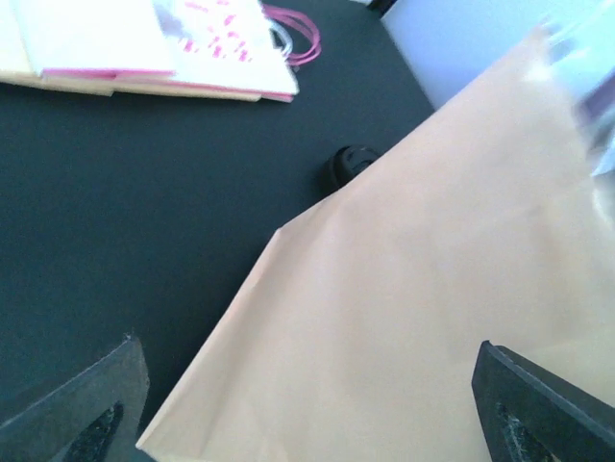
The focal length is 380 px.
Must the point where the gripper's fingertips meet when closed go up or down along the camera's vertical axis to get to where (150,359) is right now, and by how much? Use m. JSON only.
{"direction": "down", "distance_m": 0.059}

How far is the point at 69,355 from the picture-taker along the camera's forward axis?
250mm

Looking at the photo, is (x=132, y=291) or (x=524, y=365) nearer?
(x=524, y=365)

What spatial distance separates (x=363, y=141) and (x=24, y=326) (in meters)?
0.438

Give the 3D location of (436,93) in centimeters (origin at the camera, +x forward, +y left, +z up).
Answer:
(75.2, -25.7, 28.1)

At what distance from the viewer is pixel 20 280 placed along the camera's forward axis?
250mm

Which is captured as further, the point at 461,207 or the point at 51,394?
the point at 461,207

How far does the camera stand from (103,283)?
10.95 inches

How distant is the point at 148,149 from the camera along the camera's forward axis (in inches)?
13.49

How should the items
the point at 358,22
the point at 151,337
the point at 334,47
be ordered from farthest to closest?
the point at 358,22 → the point at 334,47 → the point at 151,337

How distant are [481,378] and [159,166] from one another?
323 millimetres

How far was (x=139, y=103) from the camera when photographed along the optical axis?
0.356 meters

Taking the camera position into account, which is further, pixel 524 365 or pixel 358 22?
pixel 358 22

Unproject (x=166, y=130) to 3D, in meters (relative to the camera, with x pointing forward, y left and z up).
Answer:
(0.361, 0.137, 0.100)

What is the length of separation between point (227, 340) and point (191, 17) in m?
0.341

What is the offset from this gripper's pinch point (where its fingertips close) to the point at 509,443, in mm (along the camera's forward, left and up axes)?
(-16, -42, -12)

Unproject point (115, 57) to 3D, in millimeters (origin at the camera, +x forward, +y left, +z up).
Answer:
(325, 168, 154)

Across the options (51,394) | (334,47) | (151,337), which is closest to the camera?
(51,394)

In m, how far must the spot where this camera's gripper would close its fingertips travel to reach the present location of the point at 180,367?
0.224

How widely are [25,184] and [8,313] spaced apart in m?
0.095

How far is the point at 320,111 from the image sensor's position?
508 mm

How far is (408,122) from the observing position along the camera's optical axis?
632mm

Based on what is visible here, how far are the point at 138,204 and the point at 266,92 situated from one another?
0.208 m

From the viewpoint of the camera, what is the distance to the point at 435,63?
738 millimetres

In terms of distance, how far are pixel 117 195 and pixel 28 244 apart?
0.241 feet

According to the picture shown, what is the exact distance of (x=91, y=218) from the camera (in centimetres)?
29.2

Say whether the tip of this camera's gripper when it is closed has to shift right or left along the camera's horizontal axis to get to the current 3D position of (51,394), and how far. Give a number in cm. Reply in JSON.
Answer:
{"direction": "left", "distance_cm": 4.6}
